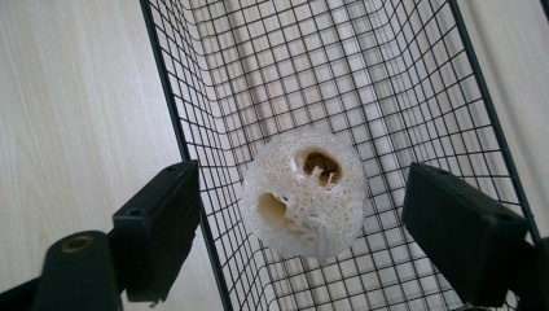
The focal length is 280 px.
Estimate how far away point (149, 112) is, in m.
0.229
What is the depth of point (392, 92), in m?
0.207
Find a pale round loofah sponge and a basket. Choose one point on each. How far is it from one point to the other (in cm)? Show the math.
Pale round loofah sponge: at (303, 197), depth ~ 13.3 cm
Basket: at (359, 68), depth ~ 21.1 cm
Difference in the image plane ~ 9.9 cm
Depth difference = 21.1 - 13.3 = 7.8 cm
Total distance = sqrt(difference in the image plane**2 + depth difference**2) = sqrt(9.9**2 + 7.8**2) = 12.6 cm
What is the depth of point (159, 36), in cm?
23.1
